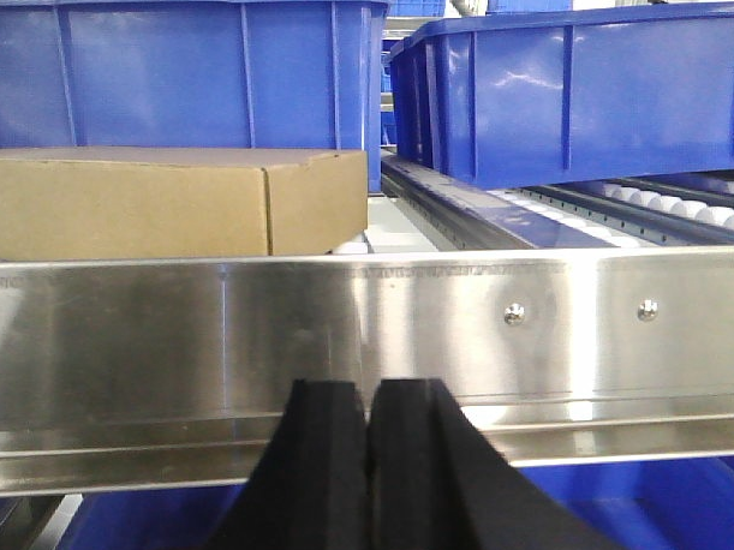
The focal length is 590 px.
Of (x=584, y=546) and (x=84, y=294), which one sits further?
(x=84, y=294)

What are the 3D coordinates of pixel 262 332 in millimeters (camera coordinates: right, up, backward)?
(-41, -22, -231)

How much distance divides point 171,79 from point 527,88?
1.164 ft

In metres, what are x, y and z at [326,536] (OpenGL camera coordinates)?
(-0.005, -0.030, -0.069)

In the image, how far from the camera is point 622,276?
23.8 cm

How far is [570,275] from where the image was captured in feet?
0.78

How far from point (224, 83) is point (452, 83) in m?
0.25

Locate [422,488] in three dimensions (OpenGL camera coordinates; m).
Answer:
(0.007, -0.029, -0.082)

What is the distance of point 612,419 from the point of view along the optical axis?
257 mm

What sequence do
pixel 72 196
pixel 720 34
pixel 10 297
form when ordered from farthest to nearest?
pixel 720 34 > pixel 72 196 > pixel 10 297

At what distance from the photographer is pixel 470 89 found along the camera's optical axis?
1.984 ft

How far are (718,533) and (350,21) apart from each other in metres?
0.79

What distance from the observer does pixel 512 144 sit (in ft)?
2.04

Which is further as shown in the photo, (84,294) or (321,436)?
(84,294)

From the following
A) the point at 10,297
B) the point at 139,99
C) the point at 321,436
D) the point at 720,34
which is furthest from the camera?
the point at 720,34

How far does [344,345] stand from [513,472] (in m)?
0.16

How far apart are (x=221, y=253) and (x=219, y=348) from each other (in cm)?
5.9

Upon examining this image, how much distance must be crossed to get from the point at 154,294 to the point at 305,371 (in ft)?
0.21

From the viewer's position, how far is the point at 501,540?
0.212 ft

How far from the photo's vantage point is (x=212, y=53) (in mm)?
456

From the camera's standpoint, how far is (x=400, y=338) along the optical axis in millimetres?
236

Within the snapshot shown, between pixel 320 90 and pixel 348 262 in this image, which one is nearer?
pixel 348 262

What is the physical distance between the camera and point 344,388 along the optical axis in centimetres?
10.6
